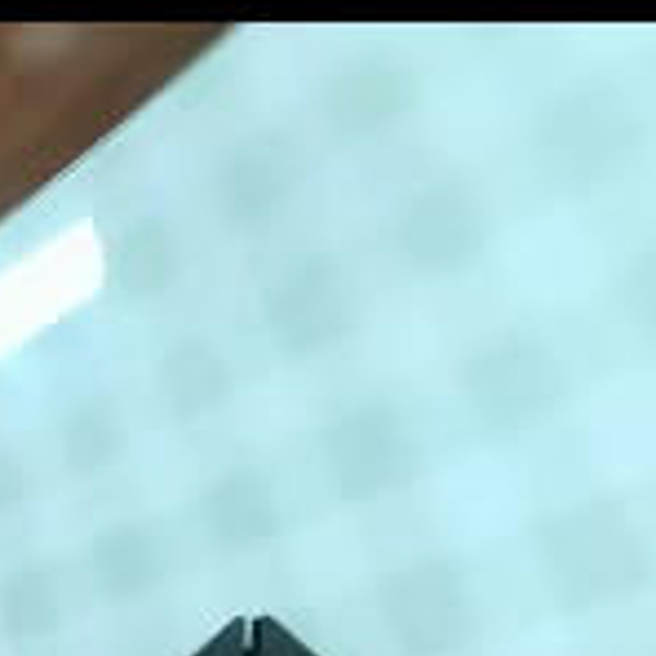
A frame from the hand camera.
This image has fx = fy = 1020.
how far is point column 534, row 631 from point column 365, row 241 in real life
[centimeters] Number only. 20
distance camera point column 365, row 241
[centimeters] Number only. 50
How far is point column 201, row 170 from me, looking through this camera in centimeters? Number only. 56
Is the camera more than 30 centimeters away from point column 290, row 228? yes
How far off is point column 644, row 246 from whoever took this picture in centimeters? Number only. 44
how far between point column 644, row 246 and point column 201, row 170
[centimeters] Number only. 24
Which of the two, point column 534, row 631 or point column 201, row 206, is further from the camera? point column 201, row 206
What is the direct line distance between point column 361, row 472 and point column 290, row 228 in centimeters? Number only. 13
